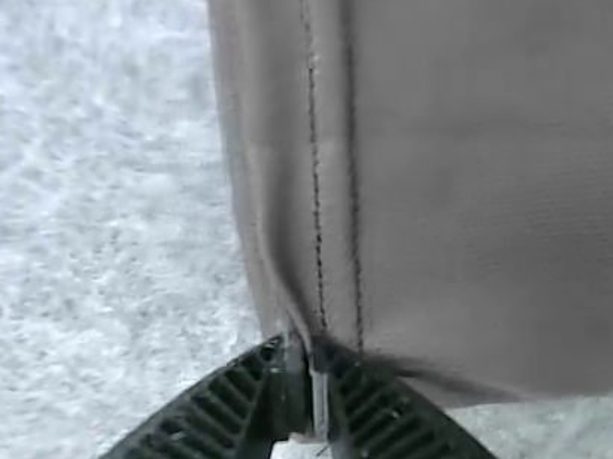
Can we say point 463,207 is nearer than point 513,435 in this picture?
Yes

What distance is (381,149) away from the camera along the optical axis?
11.5cm

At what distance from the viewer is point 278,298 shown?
127 millimetres

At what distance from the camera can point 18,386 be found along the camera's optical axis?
0.484ft

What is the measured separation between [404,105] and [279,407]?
0.056 m

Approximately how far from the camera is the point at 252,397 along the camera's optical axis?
0.357 feet

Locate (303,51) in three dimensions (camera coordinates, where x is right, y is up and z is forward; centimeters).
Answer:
(0.0, 2.9, 11.0)

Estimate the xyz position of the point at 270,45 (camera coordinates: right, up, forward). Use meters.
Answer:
(-0.006, 0.030, 0.110)

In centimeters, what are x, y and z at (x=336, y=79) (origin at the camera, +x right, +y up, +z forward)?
(0.5, 2.4, 11.1)

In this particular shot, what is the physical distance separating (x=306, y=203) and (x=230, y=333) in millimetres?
37

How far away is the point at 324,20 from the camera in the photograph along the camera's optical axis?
107 millimetres

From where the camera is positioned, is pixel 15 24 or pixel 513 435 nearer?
pixel 15 24

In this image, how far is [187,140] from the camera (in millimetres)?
124

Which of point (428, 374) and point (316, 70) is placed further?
point (428, 374)

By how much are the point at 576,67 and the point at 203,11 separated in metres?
0.062

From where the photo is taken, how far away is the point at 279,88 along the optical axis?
0.112 meters

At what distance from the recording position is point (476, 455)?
92mm

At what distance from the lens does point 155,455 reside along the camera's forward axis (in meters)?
0.094

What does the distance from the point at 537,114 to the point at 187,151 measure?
6.2 cm

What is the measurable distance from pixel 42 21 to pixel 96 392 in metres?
0.076

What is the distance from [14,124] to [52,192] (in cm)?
1.4
